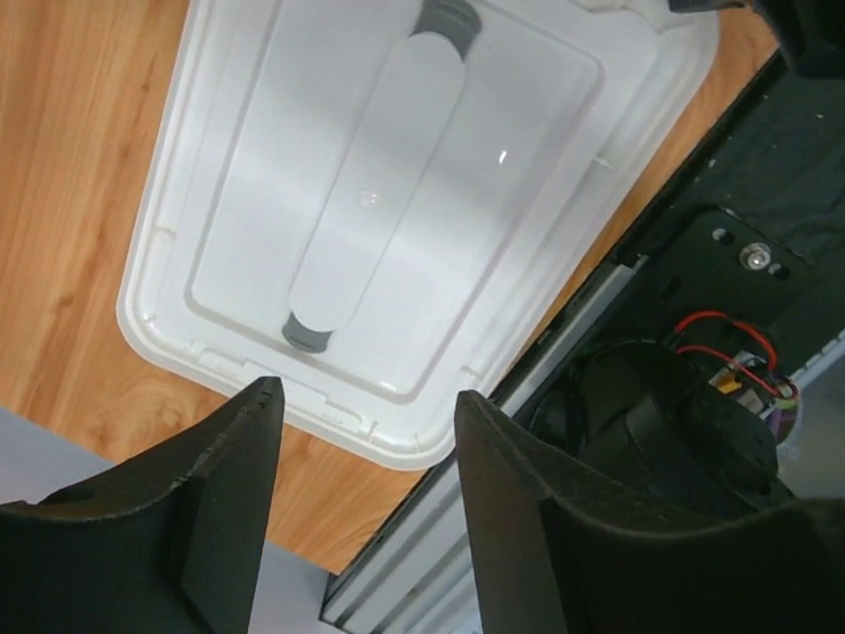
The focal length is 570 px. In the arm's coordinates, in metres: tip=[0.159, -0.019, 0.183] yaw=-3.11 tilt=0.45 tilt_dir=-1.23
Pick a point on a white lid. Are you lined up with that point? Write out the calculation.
White lid: pixel (395, 171)
Spot straight below the gripper: (419, 218)
Gap right in the image ≈ -0.014 m
Gap up in the image ≈ 0.024 m
Image right, in the arm's axes = (cos(yaw), sin(yaw)) = (cos(-3.11), sin(-3.11)) = (-1.000, -0.032)
Image up, in the arm's axes = (-sin(yaw), cos(yaw)) = (0.032, -1.000)
Move = gap right × image right + gap up × image up = -0.014 × (-1.000, -0.032) + 0.024 × (0.032, -1.000) = (0.015, -0.024) m
Target = tip + move = (0.159, -0.019) + (0.015, -0.024) = (0.174, -0.043) m
Length of the move = √(0.015² + (-0.024)²) = 0.028 m
Lined up (within 0.02 m)? 0.028 ≥ 0.02, so no
